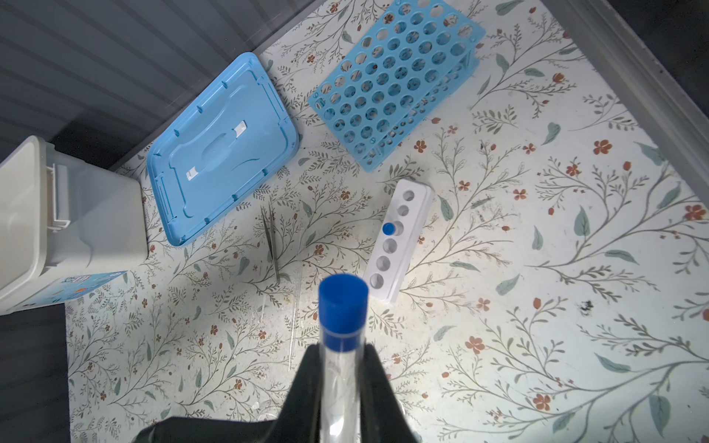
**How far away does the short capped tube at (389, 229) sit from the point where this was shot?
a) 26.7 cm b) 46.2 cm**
a)

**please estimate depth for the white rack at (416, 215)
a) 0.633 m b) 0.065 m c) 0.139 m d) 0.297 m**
d)

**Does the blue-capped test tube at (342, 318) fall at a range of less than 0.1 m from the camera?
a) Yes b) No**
a)

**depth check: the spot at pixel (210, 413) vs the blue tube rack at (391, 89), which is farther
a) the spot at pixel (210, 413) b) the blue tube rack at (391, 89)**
a)

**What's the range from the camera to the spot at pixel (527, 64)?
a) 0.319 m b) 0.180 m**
a)

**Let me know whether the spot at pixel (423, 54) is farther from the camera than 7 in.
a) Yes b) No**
a)

